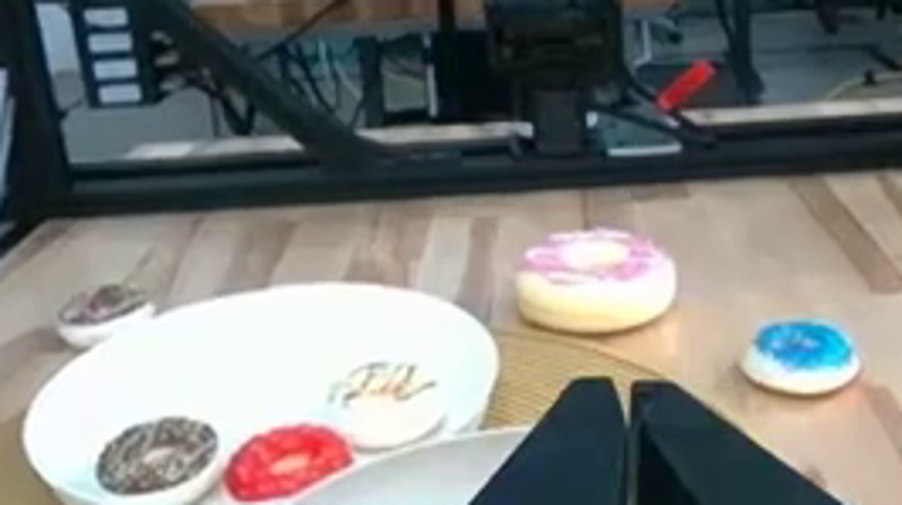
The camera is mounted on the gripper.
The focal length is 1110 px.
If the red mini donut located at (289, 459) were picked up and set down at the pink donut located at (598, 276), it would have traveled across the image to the right.
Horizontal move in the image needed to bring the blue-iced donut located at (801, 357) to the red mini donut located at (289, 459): left.
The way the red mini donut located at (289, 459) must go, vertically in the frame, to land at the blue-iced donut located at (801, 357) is up.
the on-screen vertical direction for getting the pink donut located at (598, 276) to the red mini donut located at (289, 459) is down
